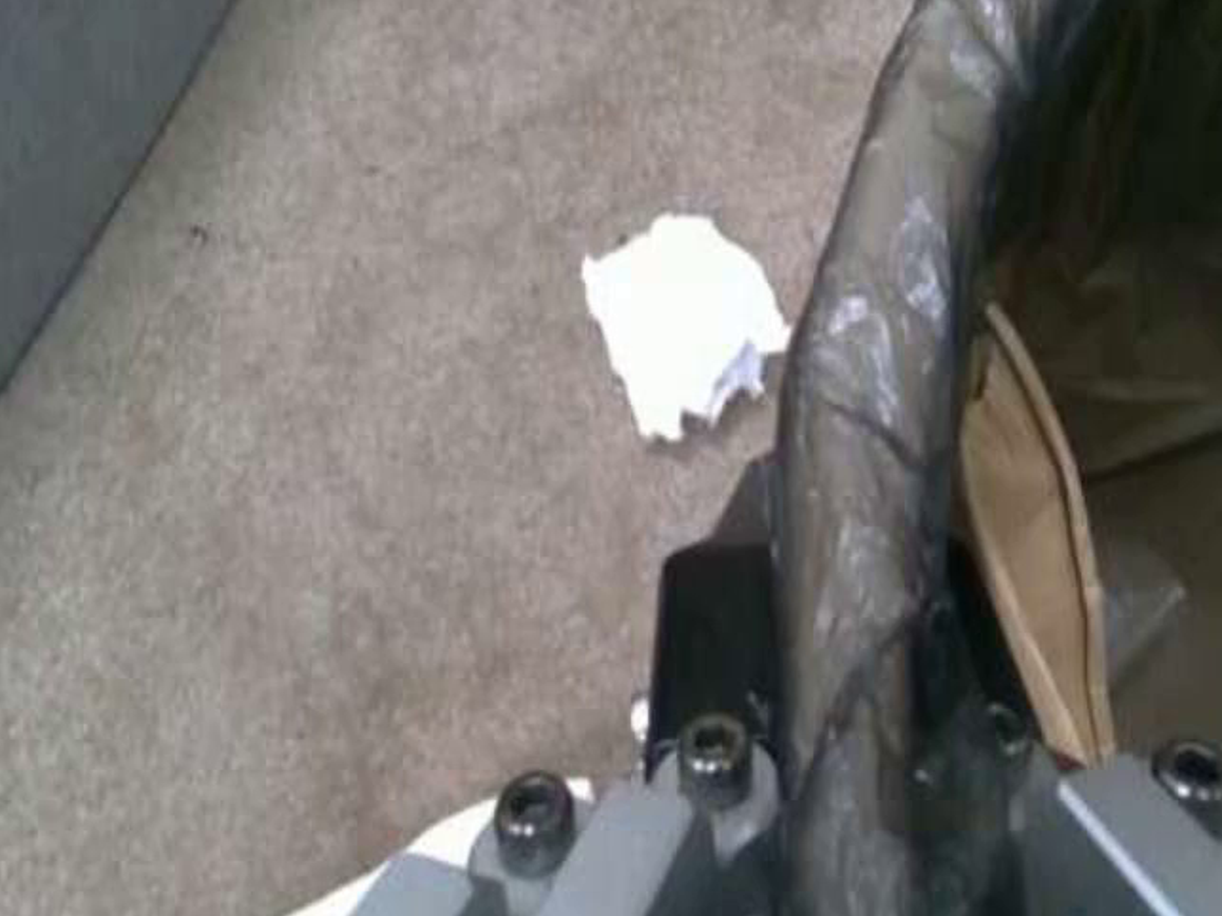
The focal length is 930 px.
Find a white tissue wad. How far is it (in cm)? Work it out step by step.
Location: (685, 318)
Edge pixels: (647, 229), (726, 408)
Size in pixels = √((726 − 647)² + (408 − 229)²) = 196 px
Real size ≈ 10.6 cm
Depth = focal length × real size / size in pixels = 930 × 10.6 / 196 = 50.3 cm
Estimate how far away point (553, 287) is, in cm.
52.9
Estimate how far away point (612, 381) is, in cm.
50.6
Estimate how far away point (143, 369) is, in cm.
50.0
